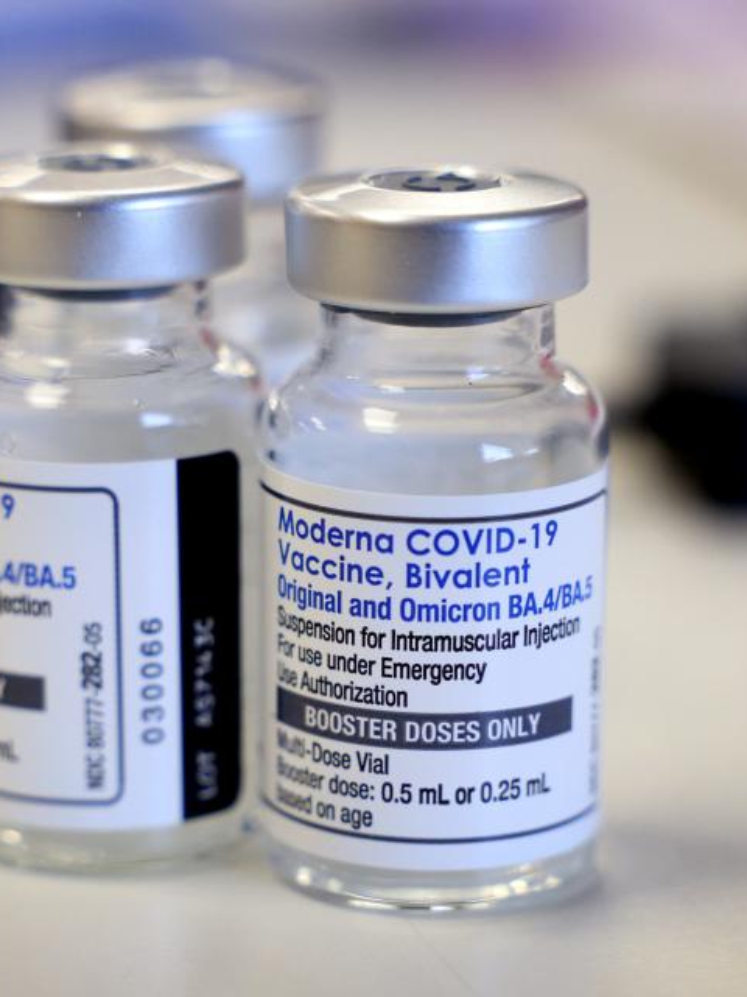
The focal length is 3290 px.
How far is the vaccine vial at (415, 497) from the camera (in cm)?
21.3
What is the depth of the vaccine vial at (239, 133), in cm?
26.1
